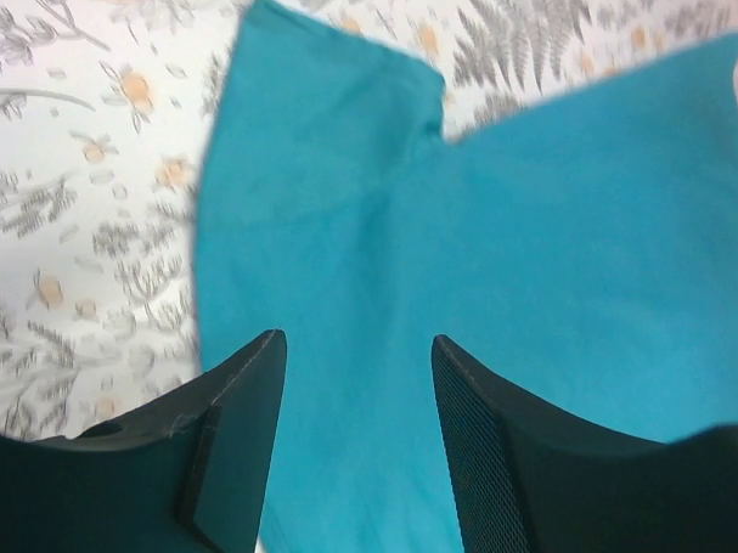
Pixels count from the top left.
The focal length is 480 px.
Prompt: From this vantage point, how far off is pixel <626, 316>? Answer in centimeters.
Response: Somewhere near 42.5 cm.

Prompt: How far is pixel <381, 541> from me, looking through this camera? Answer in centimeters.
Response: Pixel <381, 541> sits about 32.3 cm away.

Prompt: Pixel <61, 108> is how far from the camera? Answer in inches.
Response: That's 9.4 in.

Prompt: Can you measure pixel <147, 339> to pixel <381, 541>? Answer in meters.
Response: That's roughly 0.207 m.

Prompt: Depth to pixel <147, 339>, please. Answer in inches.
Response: Looks like 10.2 in.

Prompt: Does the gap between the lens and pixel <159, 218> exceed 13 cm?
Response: yes

